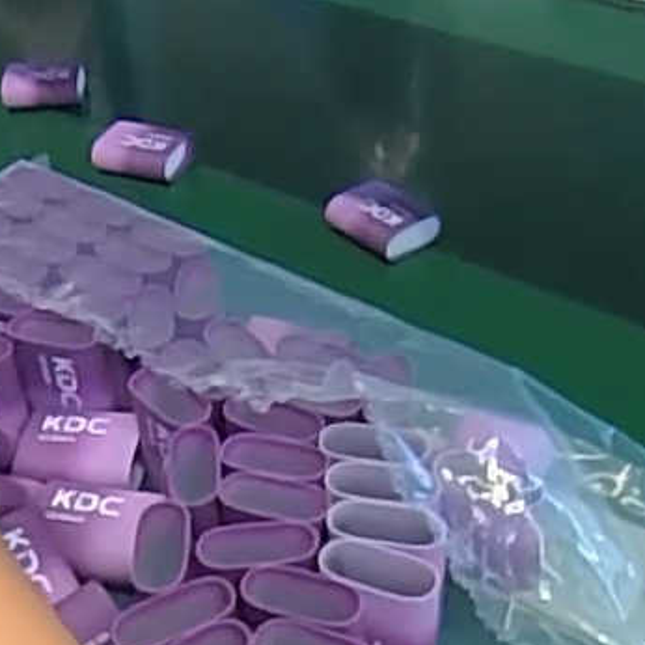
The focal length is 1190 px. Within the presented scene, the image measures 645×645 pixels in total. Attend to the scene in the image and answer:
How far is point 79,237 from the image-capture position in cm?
46.5

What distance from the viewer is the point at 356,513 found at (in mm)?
345

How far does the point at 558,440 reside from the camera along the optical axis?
0.40 metres

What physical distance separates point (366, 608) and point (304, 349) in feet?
0.34

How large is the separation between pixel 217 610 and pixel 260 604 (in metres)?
0.01

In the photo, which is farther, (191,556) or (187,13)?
(187,13)

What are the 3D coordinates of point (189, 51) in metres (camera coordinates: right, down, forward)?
(-0.121, -0.245, 1.082)

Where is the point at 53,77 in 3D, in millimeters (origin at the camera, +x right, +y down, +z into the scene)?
(-146, -133, 648)

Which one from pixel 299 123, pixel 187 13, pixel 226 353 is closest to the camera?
pixel 226 353

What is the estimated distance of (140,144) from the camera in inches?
23.23

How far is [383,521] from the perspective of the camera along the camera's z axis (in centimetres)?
34.2

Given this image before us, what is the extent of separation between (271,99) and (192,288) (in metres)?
0.76

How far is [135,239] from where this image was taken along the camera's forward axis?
0.46 m

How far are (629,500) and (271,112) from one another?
2.827ft

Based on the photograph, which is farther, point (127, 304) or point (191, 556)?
point (127, 304)

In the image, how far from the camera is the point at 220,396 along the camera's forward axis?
0.38 m

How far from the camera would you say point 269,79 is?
1111 millimetres

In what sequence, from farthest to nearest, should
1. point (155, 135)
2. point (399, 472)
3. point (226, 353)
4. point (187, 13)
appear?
point (187, 13) → point (155, 135) → point (226, 353) → point (399, 472)

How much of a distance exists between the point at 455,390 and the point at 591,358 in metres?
0.13

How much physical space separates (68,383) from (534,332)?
0.669 feet

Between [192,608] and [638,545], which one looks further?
[638,545]

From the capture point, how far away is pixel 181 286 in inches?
17.15

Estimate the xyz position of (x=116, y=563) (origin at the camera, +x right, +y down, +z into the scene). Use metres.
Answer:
(-0.064, 0.075, 0.369)
